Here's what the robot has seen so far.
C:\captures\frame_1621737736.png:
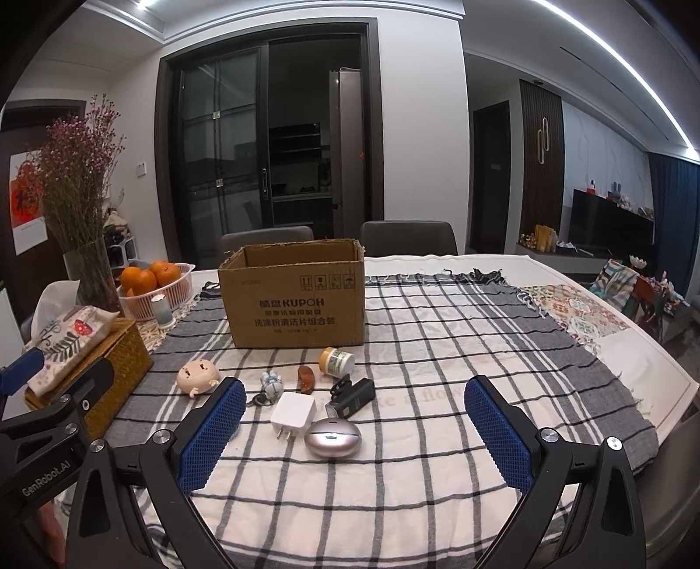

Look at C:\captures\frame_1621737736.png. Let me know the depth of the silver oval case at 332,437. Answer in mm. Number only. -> 259
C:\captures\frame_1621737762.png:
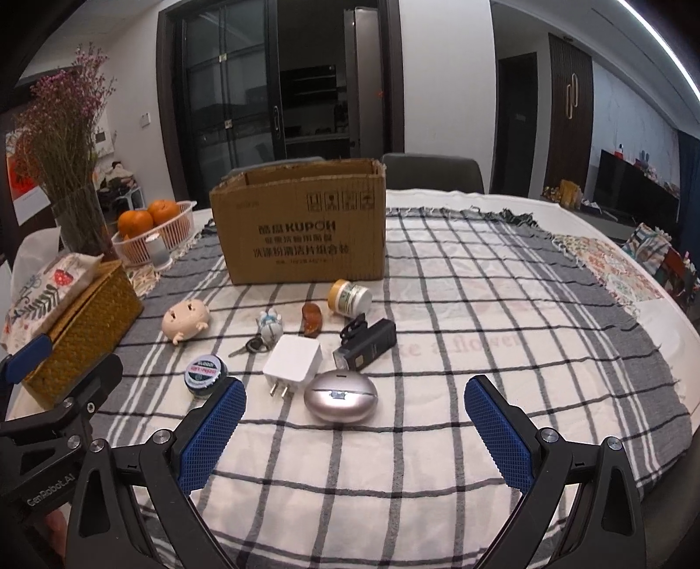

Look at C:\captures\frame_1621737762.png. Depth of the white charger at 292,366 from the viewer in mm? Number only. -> 243
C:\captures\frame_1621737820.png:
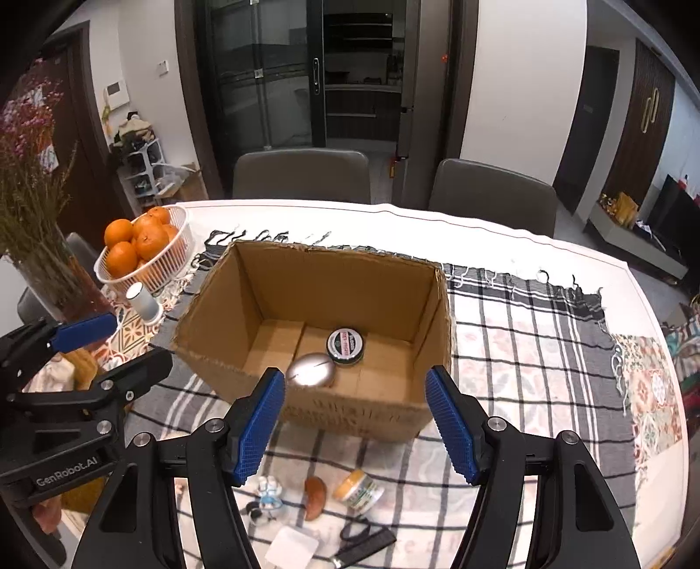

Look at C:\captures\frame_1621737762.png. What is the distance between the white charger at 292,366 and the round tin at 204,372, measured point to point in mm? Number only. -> 96
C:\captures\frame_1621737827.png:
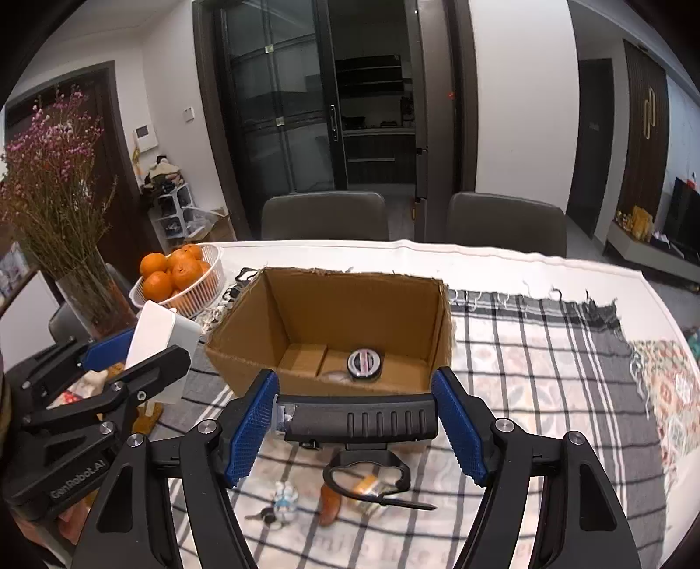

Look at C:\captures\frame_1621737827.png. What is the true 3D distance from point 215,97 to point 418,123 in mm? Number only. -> 1274
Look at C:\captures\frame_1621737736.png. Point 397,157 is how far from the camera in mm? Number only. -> 1490
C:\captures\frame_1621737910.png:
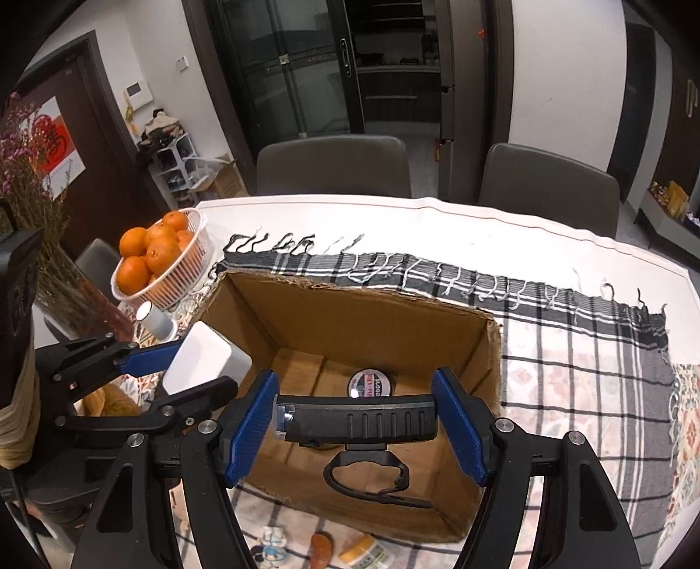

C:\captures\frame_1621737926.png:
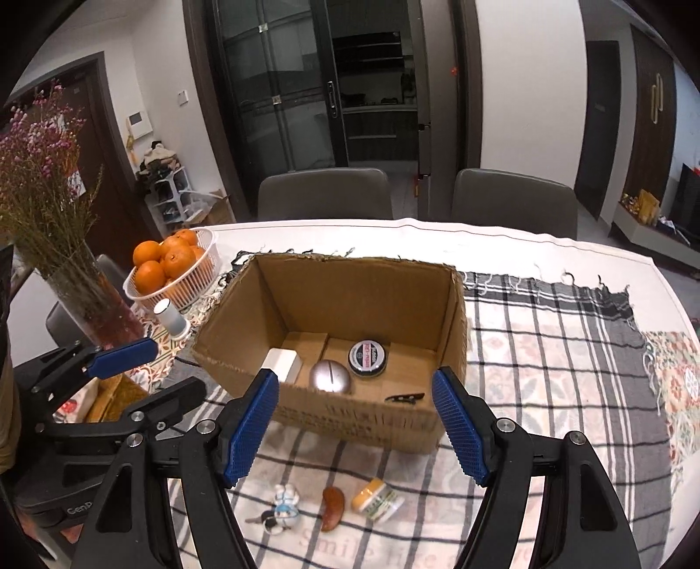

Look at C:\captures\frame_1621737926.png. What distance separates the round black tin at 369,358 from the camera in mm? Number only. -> 333
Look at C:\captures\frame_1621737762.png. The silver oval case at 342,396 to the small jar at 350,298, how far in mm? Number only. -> 122
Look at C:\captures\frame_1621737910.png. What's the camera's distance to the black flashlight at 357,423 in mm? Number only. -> 101
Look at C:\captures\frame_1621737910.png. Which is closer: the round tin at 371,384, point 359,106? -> round tin at 371,384
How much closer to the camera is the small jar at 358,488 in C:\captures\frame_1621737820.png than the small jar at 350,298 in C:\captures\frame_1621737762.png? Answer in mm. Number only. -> 80
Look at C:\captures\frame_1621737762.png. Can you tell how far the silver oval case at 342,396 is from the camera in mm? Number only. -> 208
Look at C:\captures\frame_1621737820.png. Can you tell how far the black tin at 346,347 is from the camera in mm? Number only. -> 339
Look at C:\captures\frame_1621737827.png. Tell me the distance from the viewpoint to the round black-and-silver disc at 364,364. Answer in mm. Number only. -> 361
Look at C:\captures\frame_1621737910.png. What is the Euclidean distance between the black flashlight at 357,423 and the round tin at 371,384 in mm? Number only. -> 179
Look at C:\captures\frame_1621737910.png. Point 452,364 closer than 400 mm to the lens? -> yes
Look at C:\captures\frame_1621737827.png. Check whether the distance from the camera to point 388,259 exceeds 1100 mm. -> no
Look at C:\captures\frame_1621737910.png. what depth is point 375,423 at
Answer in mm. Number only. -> 101
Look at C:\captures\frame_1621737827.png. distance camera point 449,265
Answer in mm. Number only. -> 567
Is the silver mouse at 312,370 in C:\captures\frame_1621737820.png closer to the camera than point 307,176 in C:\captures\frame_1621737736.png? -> yes
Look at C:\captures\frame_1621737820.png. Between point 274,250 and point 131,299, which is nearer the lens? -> point 274,250
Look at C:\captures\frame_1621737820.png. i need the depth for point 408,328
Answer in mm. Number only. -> 340
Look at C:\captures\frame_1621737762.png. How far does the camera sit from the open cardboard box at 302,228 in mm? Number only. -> 329
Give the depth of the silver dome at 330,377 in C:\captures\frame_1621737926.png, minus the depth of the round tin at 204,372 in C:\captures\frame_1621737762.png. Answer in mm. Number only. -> 74
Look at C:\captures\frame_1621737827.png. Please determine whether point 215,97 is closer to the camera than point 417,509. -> no
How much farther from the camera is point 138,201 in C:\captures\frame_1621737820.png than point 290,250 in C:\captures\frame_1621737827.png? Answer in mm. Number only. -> 680
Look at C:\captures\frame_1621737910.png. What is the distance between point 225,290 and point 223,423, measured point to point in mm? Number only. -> 182
